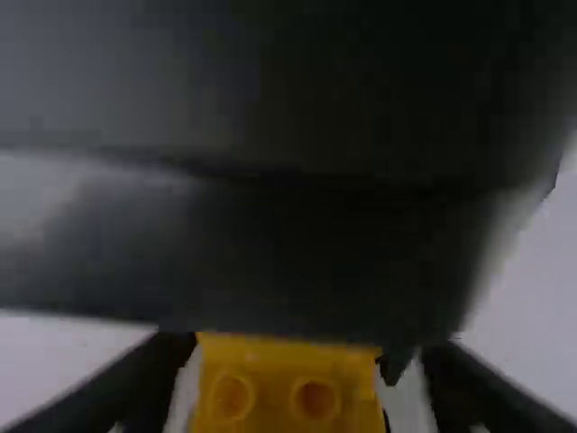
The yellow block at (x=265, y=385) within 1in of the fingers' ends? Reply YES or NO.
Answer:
YES
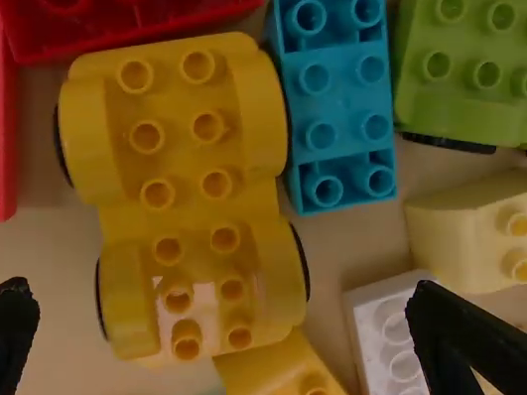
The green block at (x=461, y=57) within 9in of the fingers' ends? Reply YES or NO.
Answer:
YES
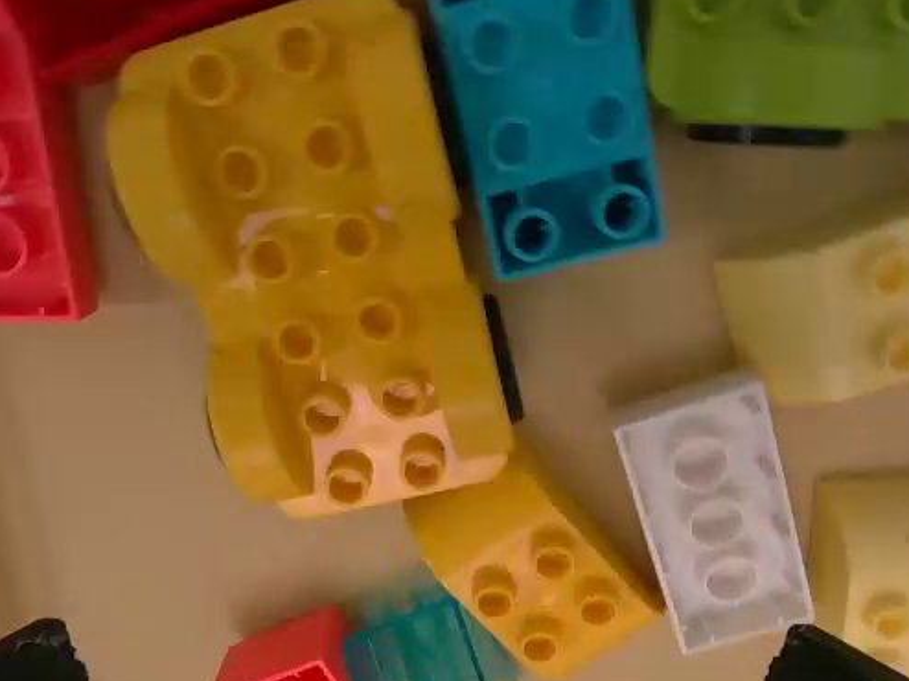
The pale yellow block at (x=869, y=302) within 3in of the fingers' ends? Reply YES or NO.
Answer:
NO
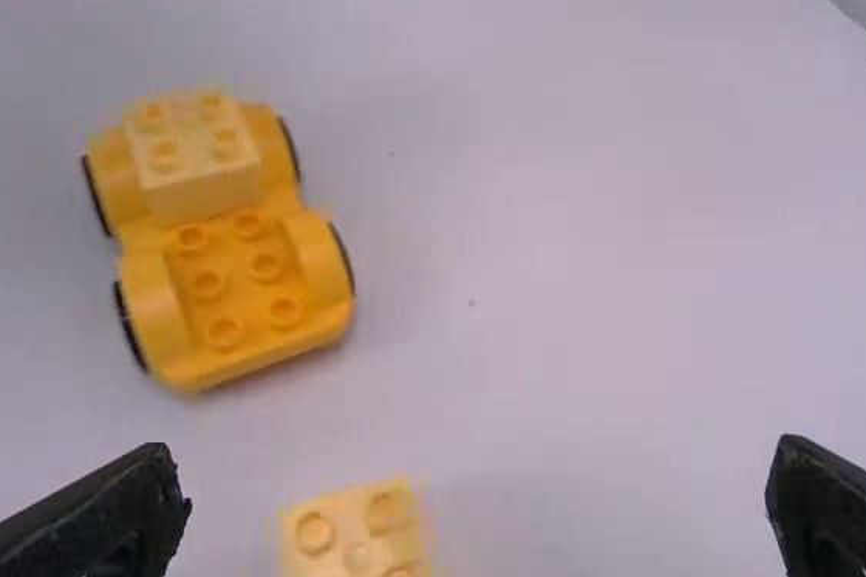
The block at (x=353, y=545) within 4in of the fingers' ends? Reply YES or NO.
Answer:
YES
